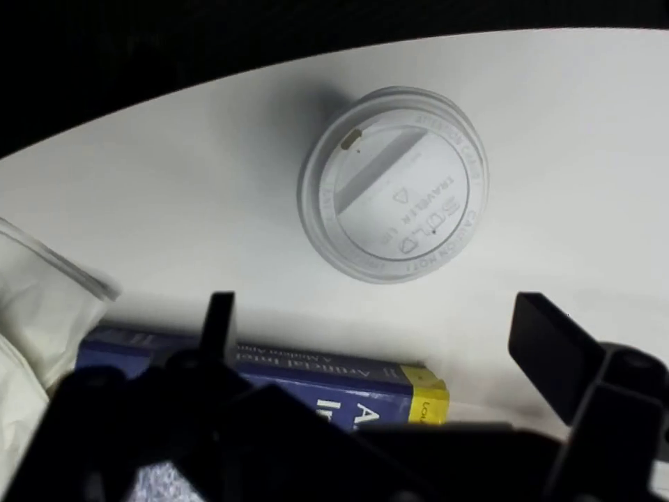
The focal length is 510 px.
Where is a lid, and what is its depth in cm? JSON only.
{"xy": [394, 182], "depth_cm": 22.3}
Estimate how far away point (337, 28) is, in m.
1.04
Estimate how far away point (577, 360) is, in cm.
12.6
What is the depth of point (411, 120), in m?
0.22
